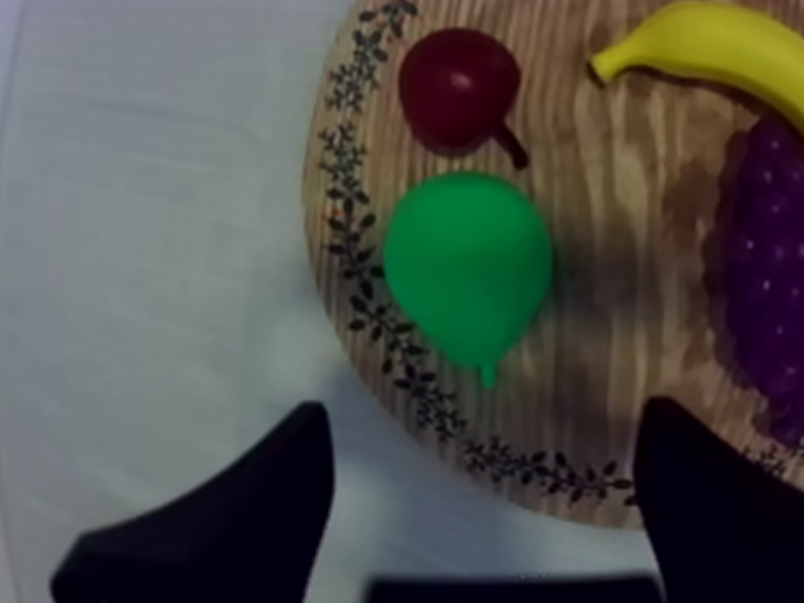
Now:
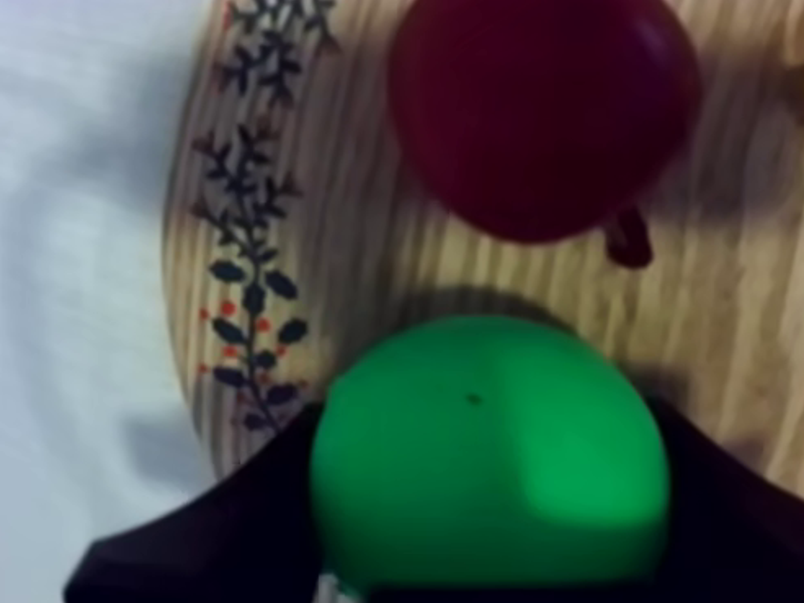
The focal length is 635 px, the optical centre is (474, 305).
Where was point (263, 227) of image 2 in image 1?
[352, 171]
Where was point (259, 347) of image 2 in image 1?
[351, 231]
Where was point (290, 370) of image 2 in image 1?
[367, 240]
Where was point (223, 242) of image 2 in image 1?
[333, 179]
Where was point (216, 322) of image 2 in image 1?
[330, 221]
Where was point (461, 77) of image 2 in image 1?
[420, 83]
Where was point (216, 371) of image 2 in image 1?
[329, 247]
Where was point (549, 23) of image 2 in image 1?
[448, 59]
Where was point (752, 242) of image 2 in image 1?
[587, 150]
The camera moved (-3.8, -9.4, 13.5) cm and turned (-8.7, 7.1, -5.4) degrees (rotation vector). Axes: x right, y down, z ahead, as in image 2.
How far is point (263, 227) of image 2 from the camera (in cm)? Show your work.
Same point in image 1: (352, 171)
Lens distortion: too large to triangulate
Depth by eye ≈ 12.6 cm
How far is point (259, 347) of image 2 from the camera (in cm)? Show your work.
Same point in image 1: (351, 231)
Lens distortion: too large to triangulate
Depth by eye ≈ 13.5 cm
